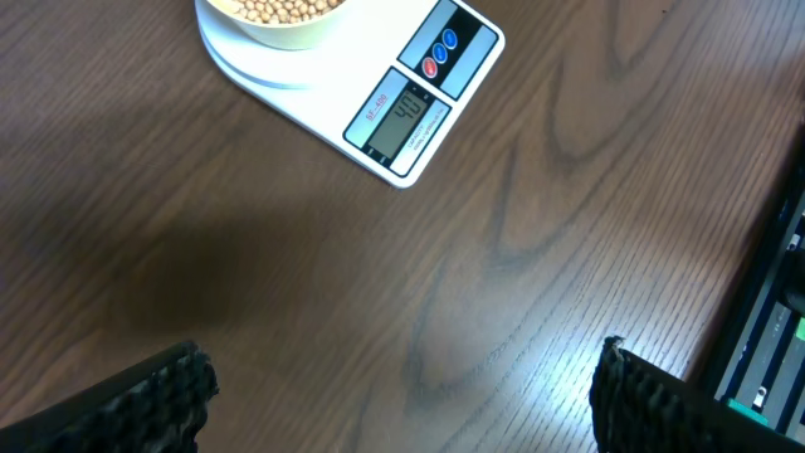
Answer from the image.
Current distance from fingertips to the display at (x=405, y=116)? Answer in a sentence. It measures 9.3 inches.
